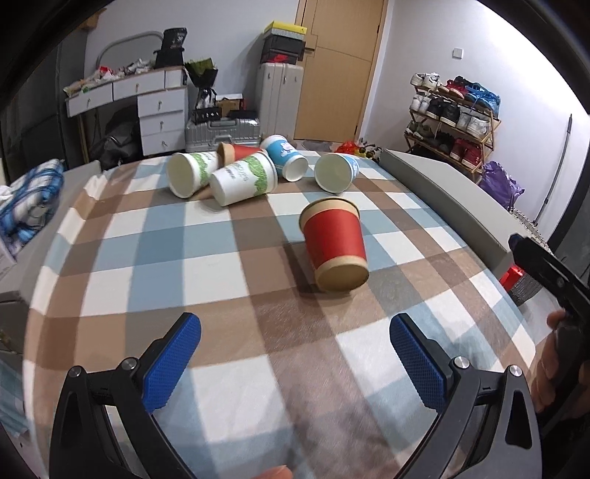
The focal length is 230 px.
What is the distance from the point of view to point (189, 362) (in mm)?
152

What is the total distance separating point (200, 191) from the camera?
33.9cm

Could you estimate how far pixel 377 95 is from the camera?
1.87 metres

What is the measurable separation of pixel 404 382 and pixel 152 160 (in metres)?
0.60

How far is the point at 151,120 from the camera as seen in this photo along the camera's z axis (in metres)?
1.11

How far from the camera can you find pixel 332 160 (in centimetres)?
36.3

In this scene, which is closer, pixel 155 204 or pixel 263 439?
pixel 263 439

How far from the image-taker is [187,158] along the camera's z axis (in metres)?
0.28

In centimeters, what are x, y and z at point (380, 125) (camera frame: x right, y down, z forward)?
(88.3, -130.3, 196.4)

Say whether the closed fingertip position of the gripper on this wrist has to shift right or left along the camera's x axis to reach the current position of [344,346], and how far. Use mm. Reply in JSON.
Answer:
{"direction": "right", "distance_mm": 44}

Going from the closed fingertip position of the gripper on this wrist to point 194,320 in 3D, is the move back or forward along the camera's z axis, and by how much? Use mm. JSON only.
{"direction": "back", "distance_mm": 28}

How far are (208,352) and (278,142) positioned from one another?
0.36m

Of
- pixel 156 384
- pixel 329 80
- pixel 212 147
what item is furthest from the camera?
pixel 329 80

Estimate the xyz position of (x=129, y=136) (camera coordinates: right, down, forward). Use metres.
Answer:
(-1.230, -0.858, 1.185)

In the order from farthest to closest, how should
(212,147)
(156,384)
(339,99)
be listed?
(339,99) > (212,147) > (156,384)

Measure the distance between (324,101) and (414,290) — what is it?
2.19 m

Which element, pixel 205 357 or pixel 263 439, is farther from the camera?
pixel 205 357

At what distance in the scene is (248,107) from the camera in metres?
1.65

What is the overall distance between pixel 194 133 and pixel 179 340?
54.78 inches

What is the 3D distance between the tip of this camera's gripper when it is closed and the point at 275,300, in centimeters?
8.4

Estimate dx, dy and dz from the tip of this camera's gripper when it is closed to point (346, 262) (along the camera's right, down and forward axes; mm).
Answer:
(44, -25, 61)

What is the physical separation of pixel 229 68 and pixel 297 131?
0.91m

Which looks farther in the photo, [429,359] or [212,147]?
[212,147]

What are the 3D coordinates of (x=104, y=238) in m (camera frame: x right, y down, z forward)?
(-0.258, -0.018, 0.228)

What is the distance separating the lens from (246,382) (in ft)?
0.49

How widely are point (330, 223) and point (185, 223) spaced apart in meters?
0.19

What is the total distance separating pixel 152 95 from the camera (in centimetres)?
99.4
